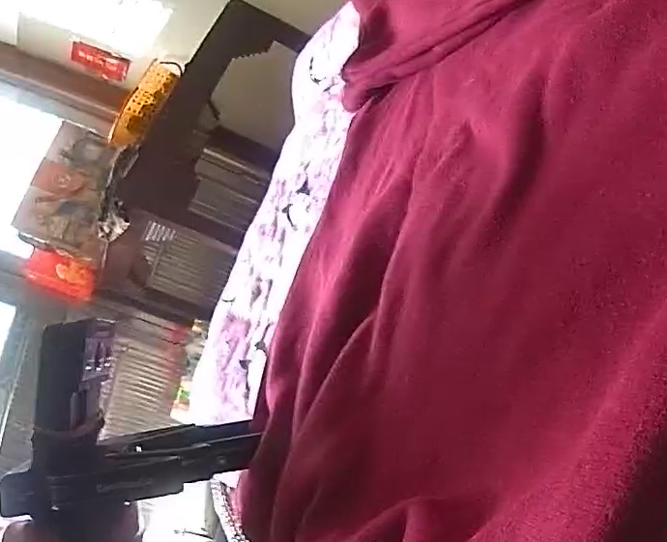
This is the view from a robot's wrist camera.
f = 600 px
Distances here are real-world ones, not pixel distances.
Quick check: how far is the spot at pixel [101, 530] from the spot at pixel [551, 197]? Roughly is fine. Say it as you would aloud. Thirty-one centimetres.
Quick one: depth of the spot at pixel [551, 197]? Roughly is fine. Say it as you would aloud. Nineteen centimetres.
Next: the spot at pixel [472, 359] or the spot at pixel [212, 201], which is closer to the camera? The spot at pixel [472, 359].
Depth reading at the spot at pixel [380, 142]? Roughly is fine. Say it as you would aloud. Thirty-nine centimetres.
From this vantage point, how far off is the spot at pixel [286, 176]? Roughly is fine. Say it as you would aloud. Fifty-six centimetres.
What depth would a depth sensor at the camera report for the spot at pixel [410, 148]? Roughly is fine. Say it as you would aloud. Thirty-four centimetres.
